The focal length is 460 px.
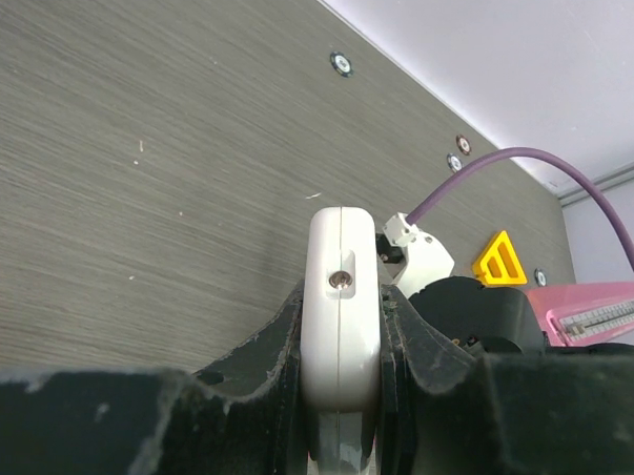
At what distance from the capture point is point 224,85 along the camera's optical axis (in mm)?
494

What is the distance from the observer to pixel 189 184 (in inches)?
16.78

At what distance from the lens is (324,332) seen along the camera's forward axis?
9.4 cm

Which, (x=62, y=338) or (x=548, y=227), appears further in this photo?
(x=548, y=227)

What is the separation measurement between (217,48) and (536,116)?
633 millimetres

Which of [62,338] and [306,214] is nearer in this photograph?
[62,338]

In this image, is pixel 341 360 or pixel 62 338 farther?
pixel 62 338

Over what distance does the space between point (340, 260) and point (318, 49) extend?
579 millimetres

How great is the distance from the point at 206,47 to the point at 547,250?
72.4cm

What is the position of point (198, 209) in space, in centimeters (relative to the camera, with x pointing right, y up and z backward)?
(-10.6, 2.5, -42.2)

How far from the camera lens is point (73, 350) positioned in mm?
325

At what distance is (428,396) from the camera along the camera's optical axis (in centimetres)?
5.7

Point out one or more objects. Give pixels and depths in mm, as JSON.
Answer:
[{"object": "white plastic remote", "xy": [342, 300], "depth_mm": 97}]

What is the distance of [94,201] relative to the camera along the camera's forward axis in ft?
1.211

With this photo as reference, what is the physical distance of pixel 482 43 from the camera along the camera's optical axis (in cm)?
72.7

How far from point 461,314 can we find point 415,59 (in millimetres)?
642

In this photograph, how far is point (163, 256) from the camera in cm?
38.7

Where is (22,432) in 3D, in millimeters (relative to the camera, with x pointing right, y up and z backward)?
(-20, -14, -33)
